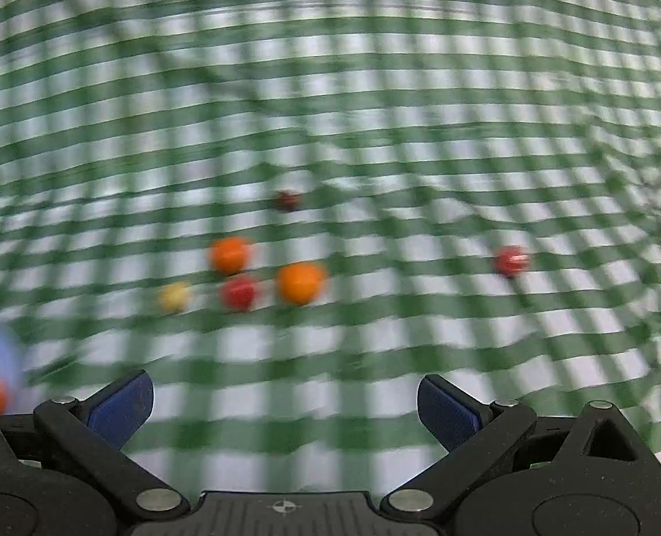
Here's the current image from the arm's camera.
Next: the spot at (478, 346) or the spot at (408, 434), which is closer to the camera? -> The spot at (408, 434) is closer to the camera.
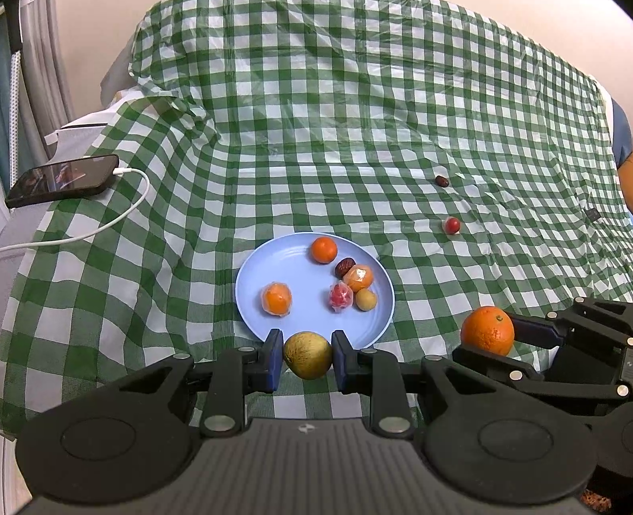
Next: the spot at (181, 165) or the spot at (473, 196), which is closer to the camera? -> The spot at (181, 165) is closer to the camera.
